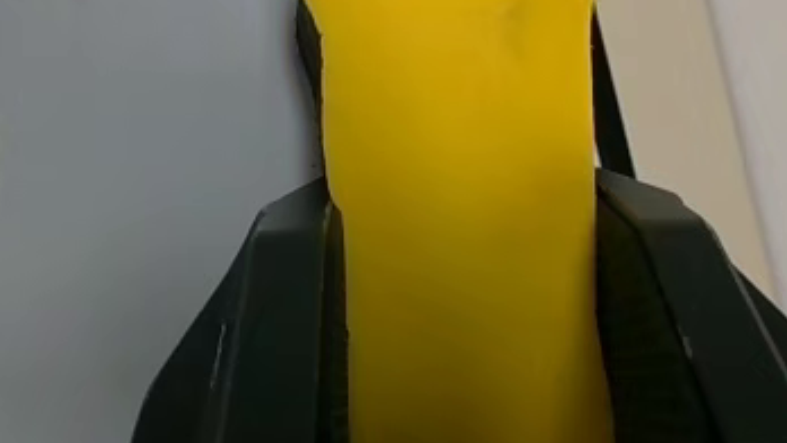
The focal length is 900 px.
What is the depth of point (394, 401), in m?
0.09
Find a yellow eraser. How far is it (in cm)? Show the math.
Position in the image: (446, 3)
Edges: (339, 214), (592, 203)
Size in the image = sqrt((592 - 339)^2 + (214 - 203)^2) = 253 px
Actual size: about 2.5 cm
Depth = focal length * actual size / size in the image = 900 * 2.5 / 253 = 8.9 cm
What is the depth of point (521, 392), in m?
0.09
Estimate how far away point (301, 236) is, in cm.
8.2
